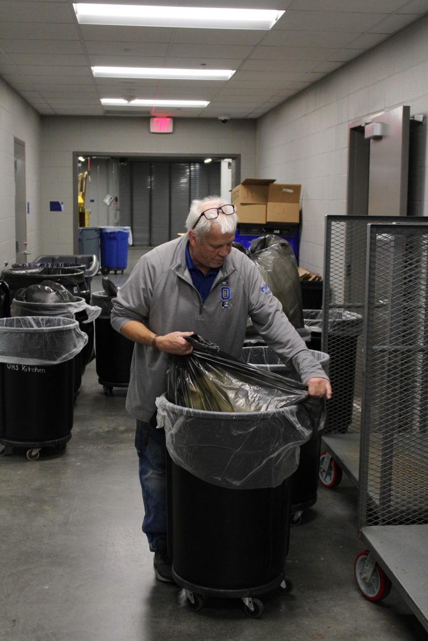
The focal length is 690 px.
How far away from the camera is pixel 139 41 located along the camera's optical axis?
5.70 meters

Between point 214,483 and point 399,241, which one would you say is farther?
point 399,241

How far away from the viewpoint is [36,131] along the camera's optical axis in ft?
32.9

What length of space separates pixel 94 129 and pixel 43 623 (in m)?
9.23

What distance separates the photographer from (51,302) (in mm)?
4742

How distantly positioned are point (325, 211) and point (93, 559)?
500 cm

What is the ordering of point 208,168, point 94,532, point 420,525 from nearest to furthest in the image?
point 420,525 → point 94,532 → point 208,168

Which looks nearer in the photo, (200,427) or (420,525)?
(200,427)

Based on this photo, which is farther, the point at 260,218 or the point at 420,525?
the point at 260,218

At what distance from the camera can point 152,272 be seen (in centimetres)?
247

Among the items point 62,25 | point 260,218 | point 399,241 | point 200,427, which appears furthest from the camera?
point 260,218

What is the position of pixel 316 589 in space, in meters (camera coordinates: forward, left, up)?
(2.64, -0.39, -1.03)

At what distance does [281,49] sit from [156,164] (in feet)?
51.6

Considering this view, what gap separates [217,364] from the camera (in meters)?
2.34

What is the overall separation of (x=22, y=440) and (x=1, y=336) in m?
0.63

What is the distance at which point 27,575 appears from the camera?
2721 mm

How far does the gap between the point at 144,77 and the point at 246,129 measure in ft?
11.9

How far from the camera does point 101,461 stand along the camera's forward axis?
4043mm

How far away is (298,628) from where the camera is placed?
238 cm

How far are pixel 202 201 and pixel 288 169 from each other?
21.3ft

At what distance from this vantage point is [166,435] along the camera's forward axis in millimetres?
2348

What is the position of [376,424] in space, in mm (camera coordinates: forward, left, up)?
(2641, -619, -397)

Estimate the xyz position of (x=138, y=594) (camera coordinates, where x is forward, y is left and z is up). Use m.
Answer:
(2.60, 0.28, -1.03)
